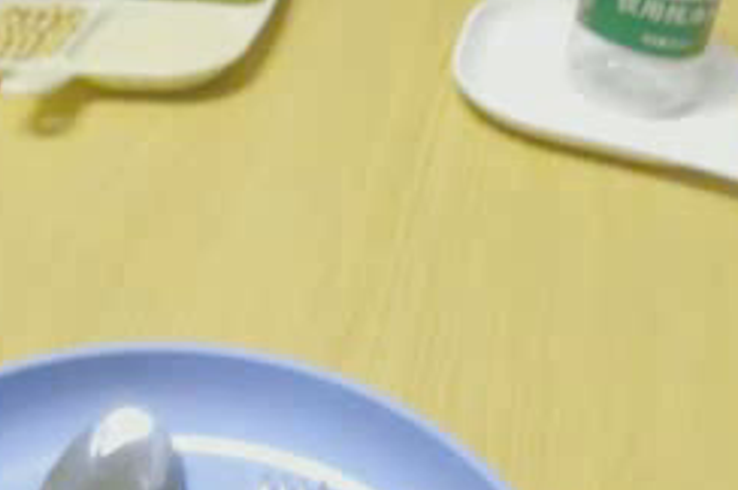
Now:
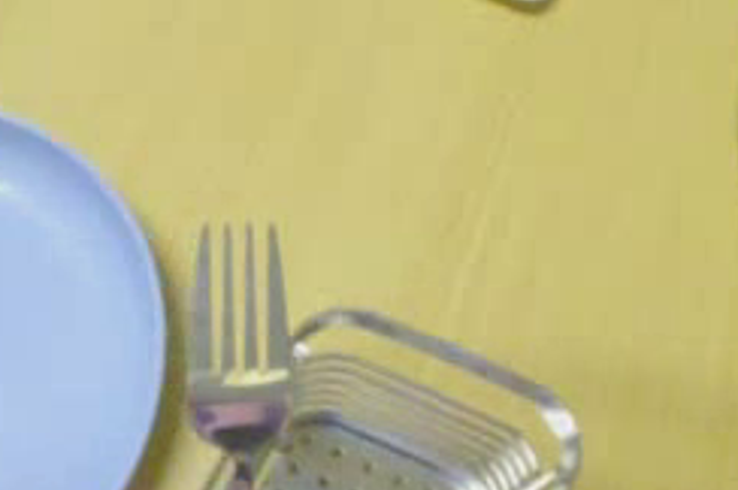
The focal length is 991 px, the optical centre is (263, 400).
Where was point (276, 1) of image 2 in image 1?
[491, 206]
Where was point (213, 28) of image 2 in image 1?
[435, 240]
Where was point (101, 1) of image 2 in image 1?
[288, 220]
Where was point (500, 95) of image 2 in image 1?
out of view
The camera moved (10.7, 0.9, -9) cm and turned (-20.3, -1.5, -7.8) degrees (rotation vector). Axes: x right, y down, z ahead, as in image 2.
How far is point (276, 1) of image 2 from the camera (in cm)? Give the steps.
Same point in image 1: (491, 206)
Lens distortion: too large to triangulate
Estimated depth ≈ 39.7 cm
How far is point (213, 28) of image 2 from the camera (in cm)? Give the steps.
Same point in image 1: (435, 240)
Lens distortion: too large to triangulate
Estimated depth ≈ 39.1 cm
